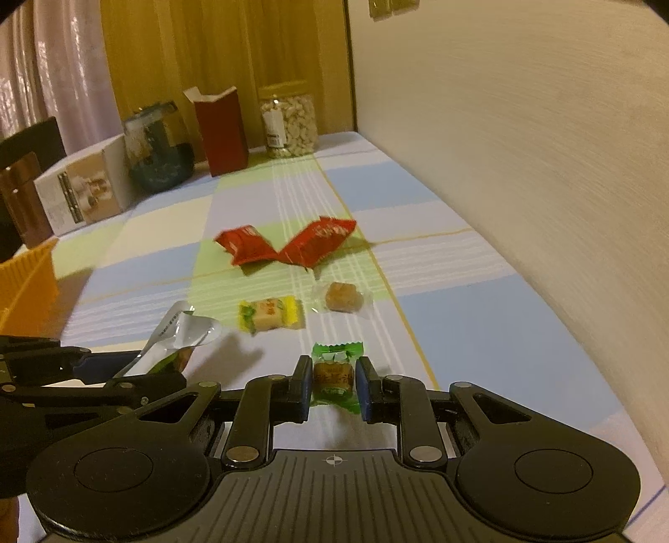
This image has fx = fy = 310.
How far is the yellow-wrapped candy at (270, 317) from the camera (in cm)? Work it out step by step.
Real size: about 2.4 cm
Edge pixels: (269, 298), (272, 330)
Size in pixels = sqrt((272 - 269)^2 + (330 - 298)^2) = 32 px
Distance from the camera = focal length * real size / size in pixels = 310 * 2.4 / 32 = 23.2 cm
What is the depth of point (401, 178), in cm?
41.2
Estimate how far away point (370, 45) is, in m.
0.42
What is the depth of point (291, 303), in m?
0.23
